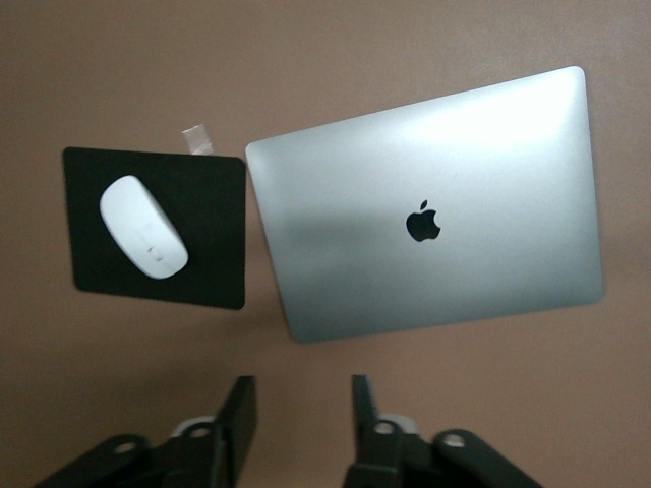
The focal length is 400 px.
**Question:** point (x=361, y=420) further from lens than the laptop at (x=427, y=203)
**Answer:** no

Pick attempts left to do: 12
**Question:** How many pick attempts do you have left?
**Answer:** 12 pick attempts

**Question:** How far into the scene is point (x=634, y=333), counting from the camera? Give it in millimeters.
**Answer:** 369

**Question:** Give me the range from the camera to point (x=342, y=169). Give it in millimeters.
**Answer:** 371

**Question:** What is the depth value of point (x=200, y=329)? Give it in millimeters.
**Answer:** 438

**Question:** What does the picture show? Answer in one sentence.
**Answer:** A closed silver laptop lies on a brown surface beside a white mouse on a black mouse pad, with two black gripper fingers in the foreground.

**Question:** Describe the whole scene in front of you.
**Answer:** I'm looking down at a plain brown surface with a closed silver laptop on the right and a black mouse pad holding a white mouse on the left. A small piece of clear material sticks out by the top edge of the pad. My two black gripper fingers are visible at the bottom of the view.

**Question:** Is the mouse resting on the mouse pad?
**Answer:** Yes, it is.

